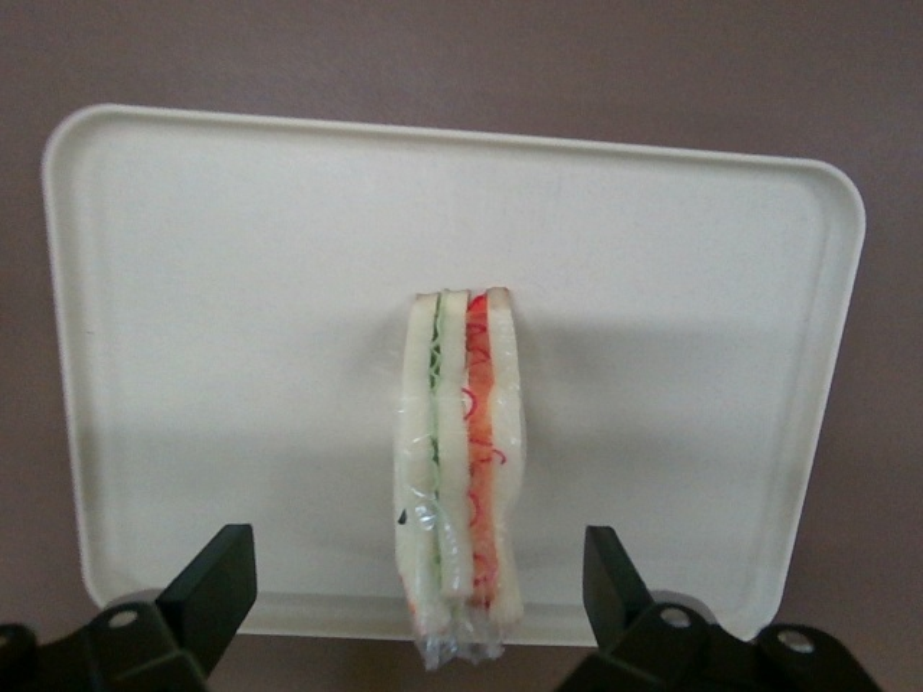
Prompt: Relative move from jaws to the tray at <217, 289> (inches)? Round it. Reply in plain English.
Response: In the tool frame, the tray at <217, 289> is offset from the fingertips by 4 in left, 3 in up and 5 in forward.

Prompt: Checking alignment with the sandwich at <463, 463>: does the arm go left or right? Reply in plain English.
Response: Horizontally, the sandwich at <463, 463> is offset from the gripper to the right.

